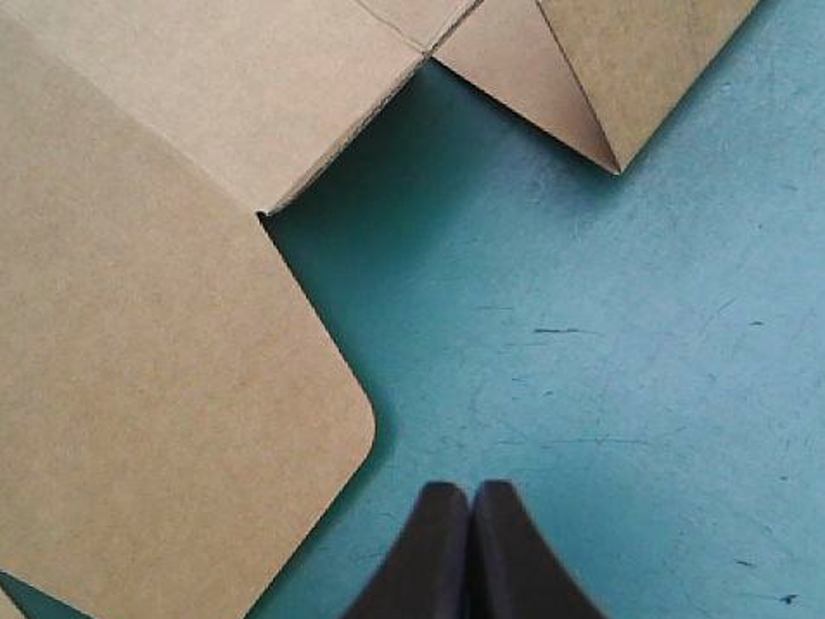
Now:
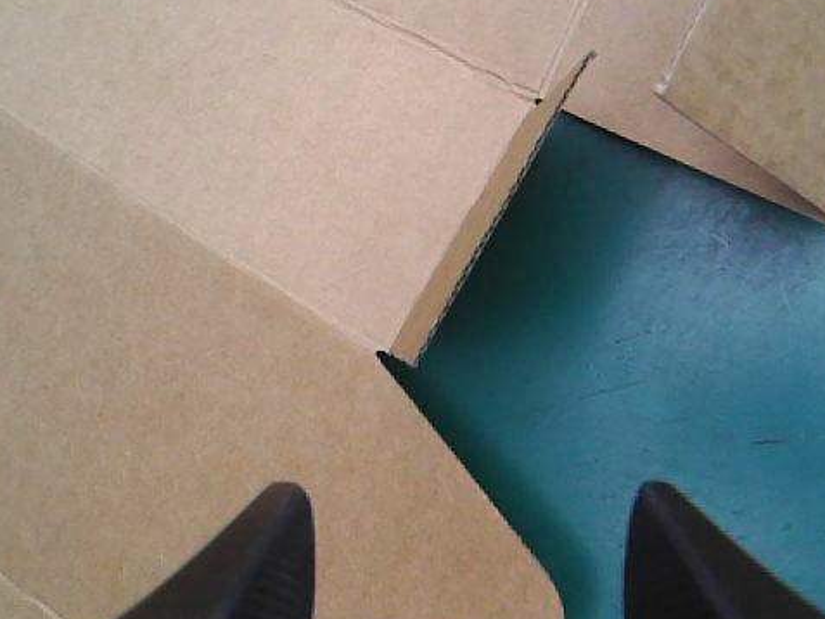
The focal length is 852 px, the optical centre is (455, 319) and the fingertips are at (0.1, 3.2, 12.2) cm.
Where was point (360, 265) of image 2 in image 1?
[255, 143]
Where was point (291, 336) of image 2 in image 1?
[180, 189]
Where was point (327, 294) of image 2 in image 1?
[221, 160]
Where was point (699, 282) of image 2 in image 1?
[519, 210]
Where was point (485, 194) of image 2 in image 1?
[369, 109]
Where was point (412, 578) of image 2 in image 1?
[248, 400]
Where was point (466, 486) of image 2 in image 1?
[313, 326]
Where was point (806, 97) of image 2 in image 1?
[621, 56]
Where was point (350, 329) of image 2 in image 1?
[236, 190]
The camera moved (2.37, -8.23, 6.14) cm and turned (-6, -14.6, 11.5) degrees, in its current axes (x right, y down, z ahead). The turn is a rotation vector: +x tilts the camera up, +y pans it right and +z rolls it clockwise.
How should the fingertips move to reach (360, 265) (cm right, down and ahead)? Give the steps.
Match in image 1: (255, 143)
Lens distortion: small
Corrected for the turn = (255, 143) rotated by (6, 14.6, -11.5) degrees = (433, 77)
Parallax in y = 77 − 265 = -188 px
Pixels from centre = 77 − 319 = -242 px
Depth = (focal length × move down − pixels from centre × move ahead) ÷ parallax = (852 × (-8.23) − (-242) × 6.14) ÷ (-188) = (-7011.96 − (-1485.88)) ÷ (-188) = -5526.08 ÷ (-188) = 29.4 cm
Right of the camera = (x − centre x) × depth ÷ focal length = (360 − 455) × 29.4 ÷ 852 = -3.3 cm
Down from the camera = (y − centre y) × depth ÷ focal length = (265 − 319) × 29.4 ÷ 852 = -1.9 cm
From the fingertips = (right, down, depth) − fingertips = (-3.3, -1.9, 29.4) − (0.1, 3.2, 12.2) = (-3.4, -5.1, 17.2) cm
Between the fingers? no
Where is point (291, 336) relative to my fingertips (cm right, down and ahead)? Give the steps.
Match in image 1: (180, 189)
Lens distortion: small
Corrected for the turn = (180, 189) rotated by (6, 14.6, -11.5) degrees = (374, 140)
Parallax in y = 140 − 336 = -196 px
Pixels from centre = 140 − 319 = -179 px
Depth = (focal length × move down − pixels from centre × move ahead) ÷ parallax = (852 × (-8.23) − (-179) × 6.14) ÷ (-196) = (-7011.96 − (-1099.06)) ÷ (-196) = -5912.9 ÷ (-196) = 30.2 cm
Right of the camera = (x − centre x) × depth ÷ focal length = (291 − 455) × 30.2 ÷ 852 = -5.8 cm
Down from the camera = (y − centre y) × depth ÷ focal length = (336 − 319) × 30.2 ÷ 852 = 0.6 cm
From the fingertips = (right, down, depth) − fingertips = (-5.8, 0.6, 30.2) − (0.1, 3.2, 12.2) = (-5.9, -2.6, 18.0) cm
Between the fingers? no
